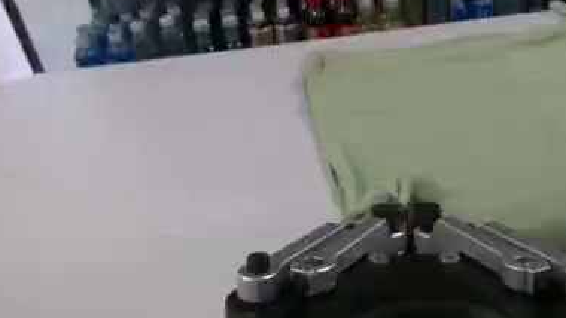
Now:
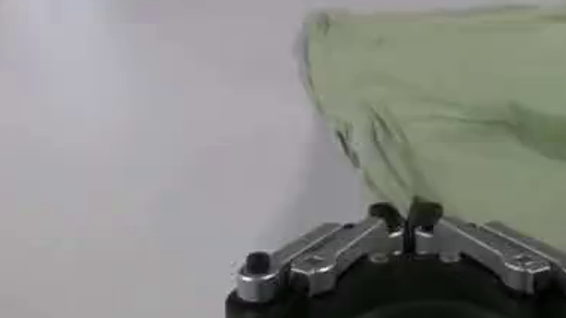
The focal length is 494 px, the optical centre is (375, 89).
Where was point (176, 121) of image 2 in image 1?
[194, 242]
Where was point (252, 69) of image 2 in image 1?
[266, 166]
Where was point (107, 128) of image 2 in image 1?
[120, 258]
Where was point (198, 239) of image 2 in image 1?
out of view
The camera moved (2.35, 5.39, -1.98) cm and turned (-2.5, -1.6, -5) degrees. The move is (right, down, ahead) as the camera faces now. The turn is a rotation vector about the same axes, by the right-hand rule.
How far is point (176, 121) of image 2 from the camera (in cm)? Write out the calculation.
In image 1: (194, 242)
Lens distortion: small
With the camera's turn undone = (194, 242) rotated by (2.5, 1.6, 5) degrees = (200, 202)
Parallax in y = 202 - 121 = 81 px
Pixels from centre = 202 - 89 = 113 px
Depth = (focal length × move down - pixels from centre × move ahead) / parallax = (494 × 5.39 - 113 × (-1.98)) / 81 = (2662.66 - (-223.74)) / 81 = 2886.4 / 81 = 35.6 cm
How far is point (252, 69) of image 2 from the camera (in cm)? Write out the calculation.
In image 1: (266, 166)
Lens distortion: small
With the camera's turn undone = (266, 166) rotated by (2.5, 1.6, 5) degrees = (276, 135)
Parallax in y = 135 - 69 = 66 px
Pixels from centre = 135 - 89 = 46 px
Depth = (focal length × move down - pixels from centre × move ahead) / parallax = (494 × 5.39 - 46 × (-1.98)) / 66 = (2662.66 - (-91.08)) / 66 = 2753.74 / 66 = 41.7 cm
